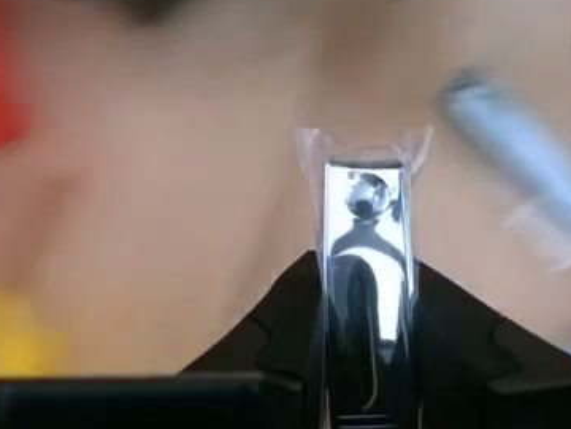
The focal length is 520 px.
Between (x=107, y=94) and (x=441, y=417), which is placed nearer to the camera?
(x=441, y=417)

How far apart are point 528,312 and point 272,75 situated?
128mm

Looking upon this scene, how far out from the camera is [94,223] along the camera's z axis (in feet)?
0.61

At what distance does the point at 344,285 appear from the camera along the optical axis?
3.23 inches

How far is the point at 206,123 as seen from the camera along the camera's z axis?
191mm

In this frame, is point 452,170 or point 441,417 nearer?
point 441,417

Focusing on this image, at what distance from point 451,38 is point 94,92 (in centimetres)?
13.8

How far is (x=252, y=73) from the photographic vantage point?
0.636 ft

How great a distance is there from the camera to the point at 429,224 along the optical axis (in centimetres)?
18.5

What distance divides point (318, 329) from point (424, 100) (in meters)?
0.14

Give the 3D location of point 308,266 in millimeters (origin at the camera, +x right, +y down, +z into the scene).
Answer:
(4, 10, 99)

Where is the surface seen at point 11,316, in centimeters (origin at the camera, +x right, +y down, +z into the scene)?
(-9.4, 3.5, 18.2)

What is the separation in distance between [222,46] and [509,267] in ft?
0.44

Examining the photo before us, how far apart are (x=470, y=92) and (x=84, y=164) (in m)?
0.15

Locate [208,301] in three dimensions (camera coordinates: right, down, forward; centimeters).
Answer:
(-2.7, 3.0, 18.2)

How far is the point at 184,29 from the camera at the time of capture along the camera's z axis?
7.75 inches

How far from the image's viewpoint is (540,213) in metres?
0.18

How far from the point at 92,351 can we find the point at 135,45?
0.370 ft

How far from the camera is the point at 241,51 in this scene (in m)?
0.20

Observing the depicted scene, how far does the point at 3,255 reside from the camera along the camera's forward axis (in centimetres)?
18.6
